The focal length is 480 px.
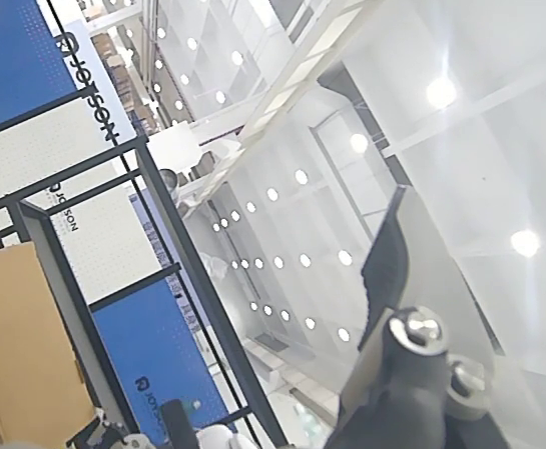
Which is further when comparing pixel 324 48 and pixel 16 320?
pixel 324 48

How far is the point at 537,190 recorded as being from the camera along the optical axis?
201.50 inches

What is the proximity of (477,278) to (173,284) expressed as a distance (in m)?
3.945

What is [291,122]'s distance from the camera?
7044 millimetres

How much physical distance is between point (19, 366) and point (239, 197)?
7268 mm

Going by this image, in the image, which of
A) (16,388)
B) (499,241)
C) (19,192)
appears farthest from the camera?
(499,241)

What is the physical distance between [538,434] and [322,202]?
347.2cm

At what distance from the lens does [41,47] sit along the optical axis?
116.32 inches

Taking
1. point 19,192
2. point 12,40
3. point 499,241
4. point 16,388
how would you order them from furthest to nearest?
point 499,241, point 12,40, point 19,192, point 16,388

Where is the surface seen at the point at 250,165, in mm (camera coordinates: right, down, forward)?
(-338, -925, 7637)

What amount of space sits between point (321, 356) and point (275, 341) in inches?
26.99

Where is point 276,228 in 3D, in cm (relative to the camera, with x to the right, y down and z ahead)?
(3.7, 5.8, 765.8)

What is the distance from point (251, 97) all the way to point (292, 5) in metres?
1.373

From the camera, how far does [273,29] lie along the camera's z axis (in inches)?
233.28

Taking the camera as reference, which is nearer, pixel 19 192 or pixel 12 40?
pixel 19 192

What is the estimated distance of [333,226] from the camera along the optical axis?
702.0cm

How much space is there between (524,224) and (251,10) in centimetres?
382.7

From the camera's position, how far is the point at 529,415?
577.6cm

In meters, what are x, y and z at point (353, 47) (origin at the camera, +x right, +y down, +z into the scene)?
(0.975, -2.141, 5.949)

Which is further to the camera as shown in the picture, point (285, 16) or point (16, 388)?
point (285, 16)

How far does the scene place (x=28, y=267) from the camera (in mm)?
543

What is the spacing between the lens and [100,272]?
3.084 m

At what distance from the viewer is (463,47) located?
16.510 ft
